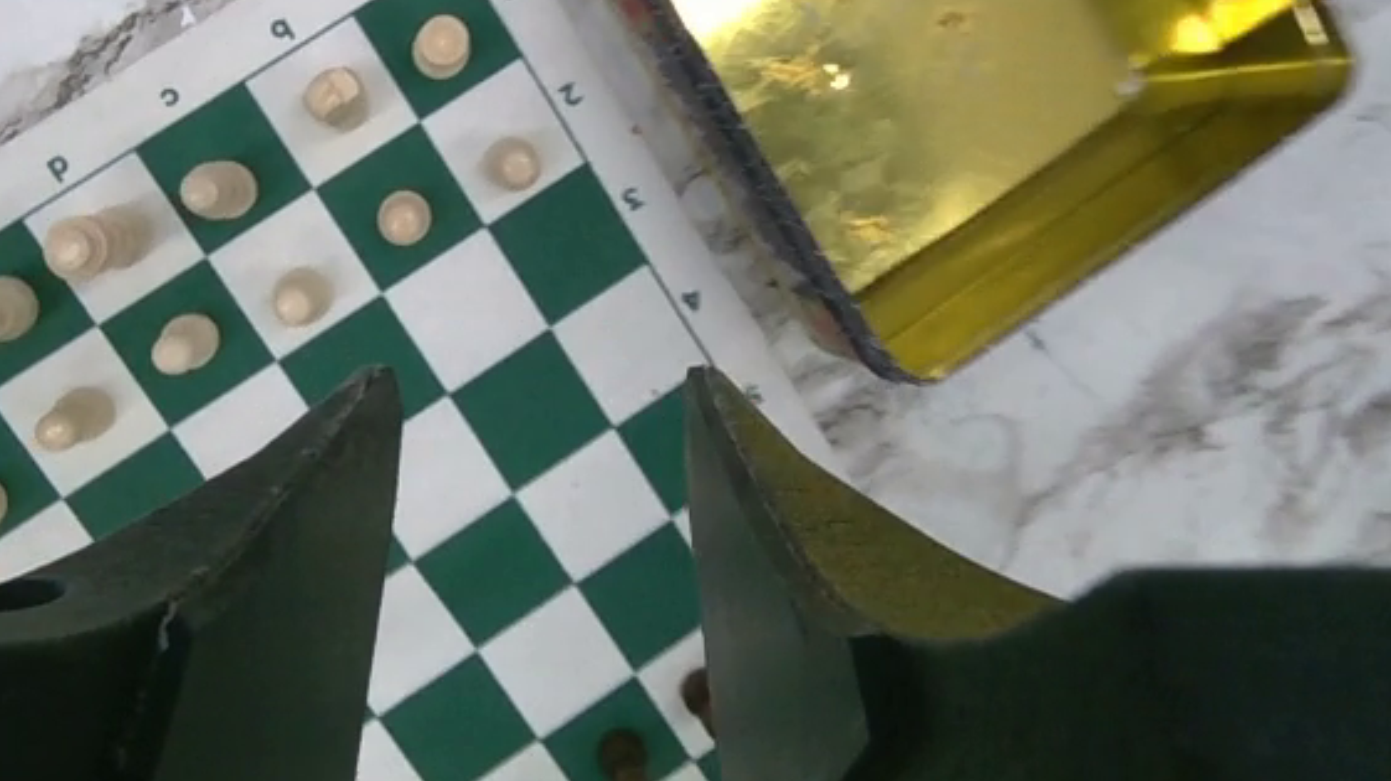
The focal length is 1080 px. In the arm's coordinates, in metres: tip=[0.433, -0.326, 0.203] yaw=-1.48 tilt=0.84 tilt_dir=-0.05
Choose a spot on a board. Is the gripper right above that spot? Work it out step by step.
Board: at (541, 316)
Going straight down, the gripper lands at: (469, 292)
Offset right in the picture ≈ 0.021 m
Offset up in the picture ≈ -0.008 m
Picture right, in the arm's axes = (cos(yaw), sin(yaw)) = (cos(-1.48), sin(-1.48)) = (0.091, -0.996)
Picture up, in the arm's axes = (-sin(yaw), cos(yaw)) = (0.996, 0.091)
Move = offset right × picture right + offset up × picture up = 0.021 × (0.091, -0.996) + (-0.008) × (0.996, 0.091) = (-0.006, -0.022) m
Goal = tip + move = (0.433, -0.326) + (-0.006, -0.022) = (0.427, -0.348) m
Distance to move = √((-0.006)² + (-0.022)²) = 0.023 m
Lined up (within 0.02 m)? 0.023 ≥ 0.02, so no
